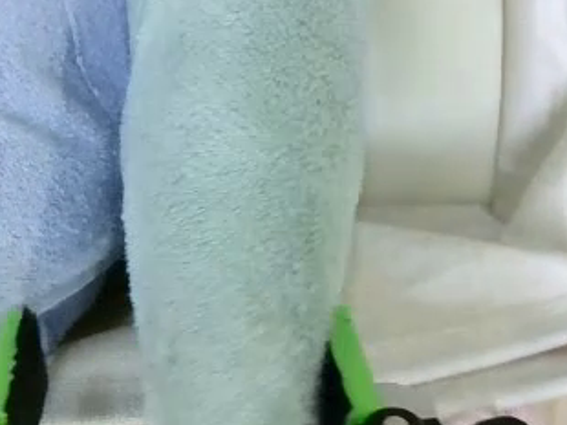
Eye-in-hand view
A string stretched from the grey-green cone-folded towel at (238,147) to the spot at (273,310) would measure 3.1 centimetres.
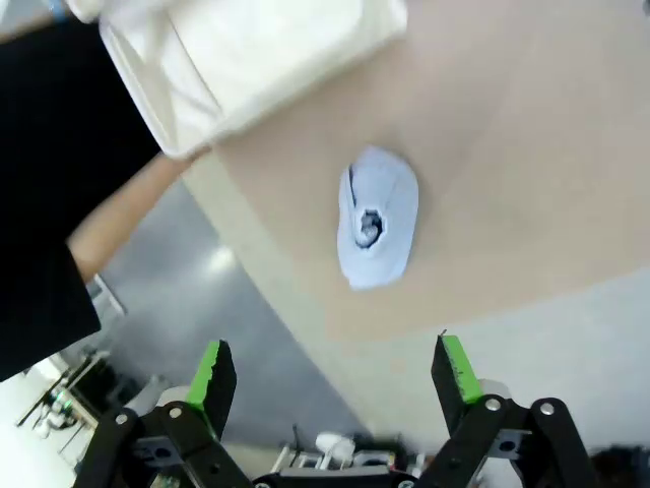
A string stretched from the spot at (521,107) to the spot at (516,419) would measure 34.9 centimetres.
